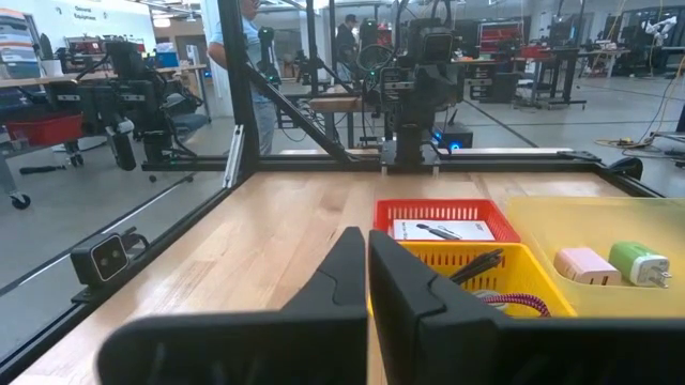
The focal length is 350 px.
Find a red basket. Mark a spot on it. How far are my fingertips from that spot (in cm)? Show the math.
Where the fingertips would meet: at (376, 251), depth: about 10.9 cm
Red basket: at (393, 209), depth: about 47.2 cm
Forward = object depth - fingertip depth = 47.2 - 10.9 = 36.3 cm
Right of the fingertips: about 5.9 cm
Down from the fingertips: about 0.4 cm
Total distance = sqrt(forward^2 + right^2 + down^2) = sqrt(36.3^2 + 5.9^2 + 0.4^2) = 36.8 cm
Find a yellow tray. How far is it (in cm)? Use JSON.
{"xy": [558, 224], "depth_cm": 43.3}
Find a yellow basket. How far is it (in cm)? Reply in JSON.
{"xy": [517, 277], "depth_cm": 34.6}
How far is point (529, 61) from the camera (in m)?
4.226
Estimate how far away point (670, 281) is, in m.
0.372
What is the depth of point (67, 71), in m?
3.119
